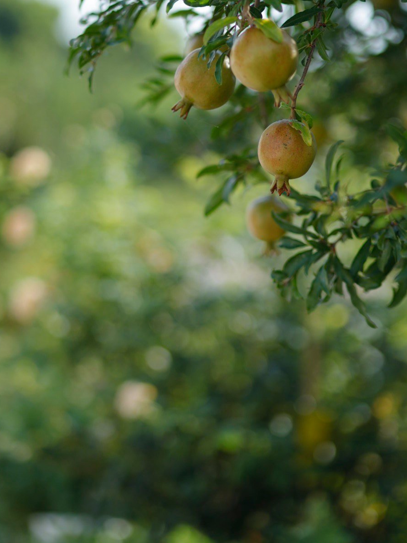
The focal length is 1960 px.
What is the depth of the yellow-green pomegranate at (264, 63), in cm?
166.6
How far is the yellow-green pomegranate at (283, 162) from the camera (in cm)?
169.6
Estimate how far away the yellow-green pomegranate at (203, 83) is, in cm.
173.1
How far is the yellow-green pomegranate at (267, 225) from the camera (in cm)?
193.8
